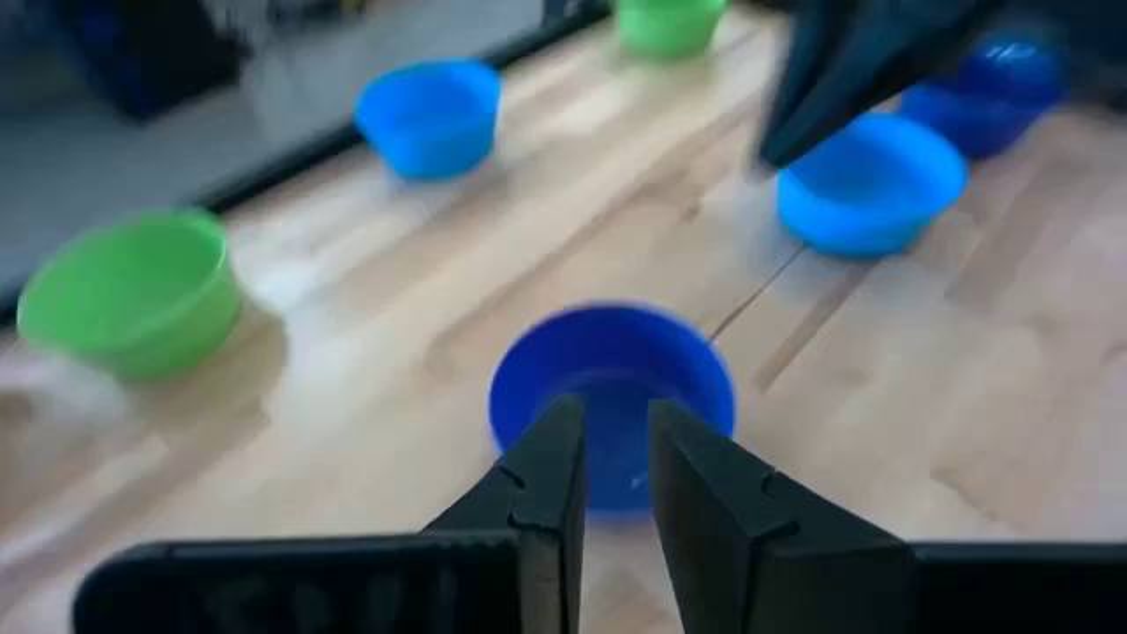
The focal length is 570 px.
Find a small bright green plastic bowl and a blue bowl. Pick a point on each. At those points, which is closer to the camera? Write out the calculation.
Small bright green plastic bowl: pixel (131, 302), depth ≈ 39.0 cm
Blue bowl: pixel (428, 104), depth ≈ 52.2 cm
Comparison: 39.0 < 52.2
Closer to the camera: small bright green plastic bowl
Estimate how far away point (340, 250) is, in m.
0.42
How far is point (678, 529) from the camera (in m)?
0.08
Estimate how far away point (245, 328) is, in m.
0.38
